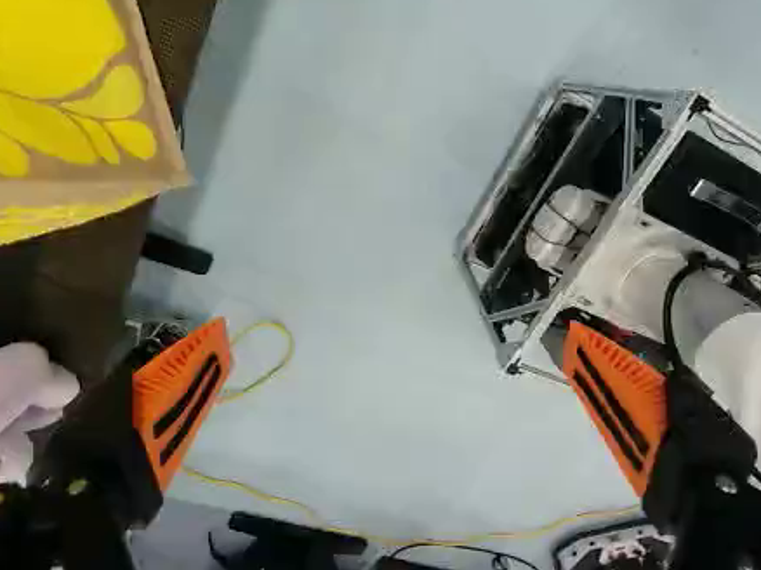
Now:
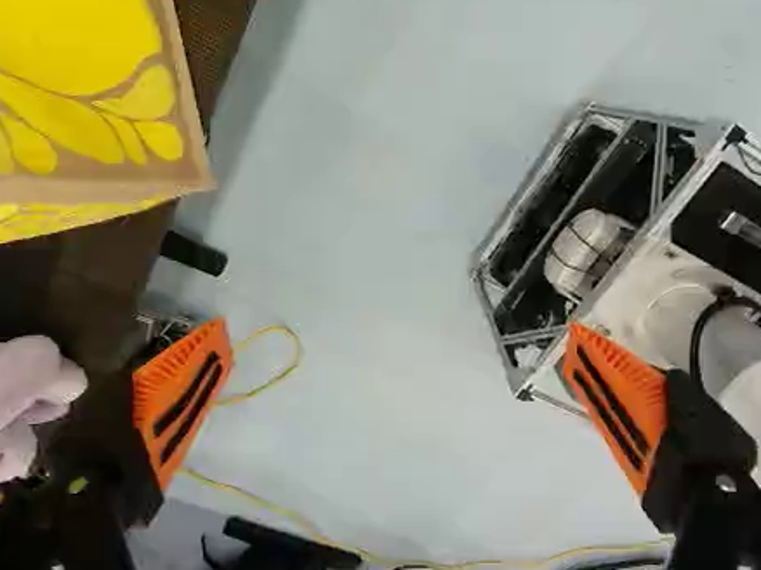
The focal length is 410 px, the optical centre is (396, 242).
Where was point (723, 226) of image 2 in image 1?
[693, 194]
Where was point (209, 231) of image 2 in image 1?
[192, 232]
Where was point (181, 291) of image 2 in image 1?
[168, 292]
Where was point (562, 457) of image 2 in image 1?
[554, 429]
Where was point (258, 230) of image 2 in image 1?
[240, 226]
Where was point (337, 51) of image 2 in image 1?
[308, 41]
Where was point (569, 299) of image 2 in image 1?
[551, 274]
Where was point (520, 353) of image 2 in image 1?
[507, 329]
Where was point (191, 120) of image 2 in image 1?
[162, 118]
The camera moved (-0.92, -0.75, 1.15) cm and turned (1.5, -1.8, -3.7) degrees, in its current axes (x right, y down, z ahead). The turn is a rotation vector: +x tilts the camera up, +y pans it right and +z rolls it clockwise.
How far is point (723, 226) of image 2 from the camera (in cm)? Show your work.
In image 1: (693, 194)
Lens distortion: small
Corrected for the turn = (693, 194) rotated by (-1.5, 1.8, 3.7) degrees = (715, 224)
Shift in x = 715 - 723 = -8 px, too small to triangulate
Estimated depth ≈ 62.9 cm
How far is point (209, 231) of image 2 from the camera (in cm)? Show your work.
In image 1: (192, 232)
Lens distortion: small
Corrected for the turn = (192, 232) rotated by (-1.5, 1.8, 3.7) degrees = (209, 230)
Shift in y = 230 - 231 = -1 px, too small to triangulate
Estimated depth ≈ 116.1 cm
